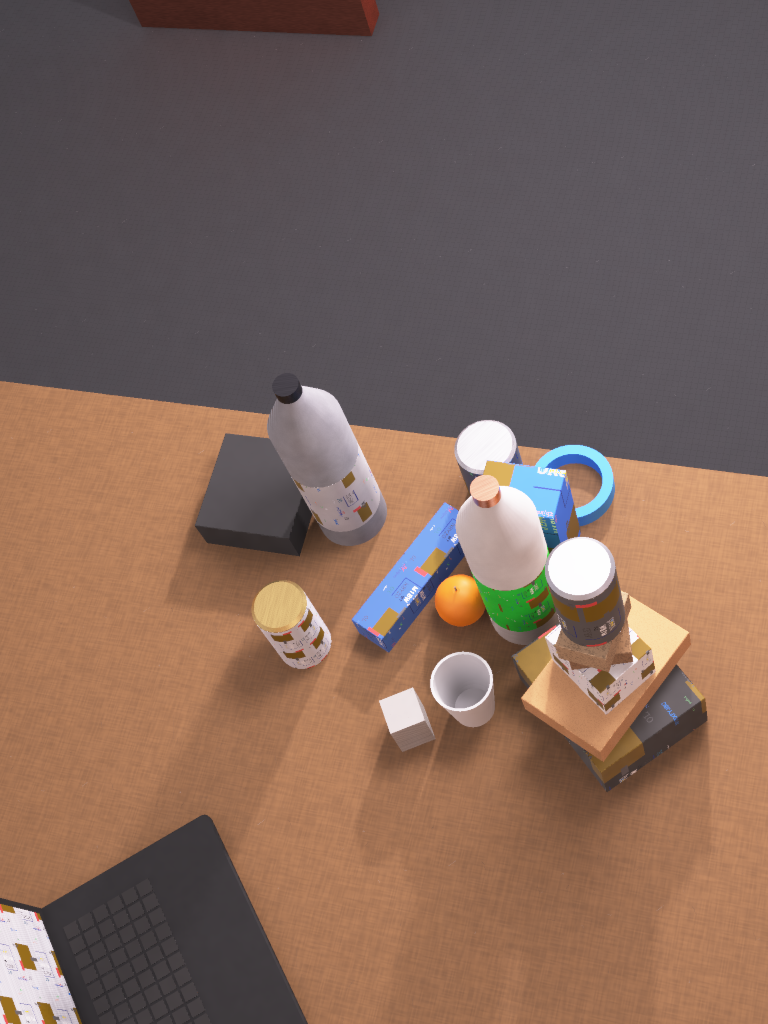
The depth of the block at (407, 719) is 5.6 feet.
From the lens, the can at (585, 591) is about 4.7 feet away.
The distance from the camera to the point at (464, 431) comes out to 6.0 feet.
The 3D distance between the point at (610, 288) and the can at (585, 591) comes to 5.8 feet.
The distance between the lens and the box at (411, 581) is 6.0 feet.
Taking depth into account, the box at (411, 581) and the point at (651, 122) are 5.8 feet apart.
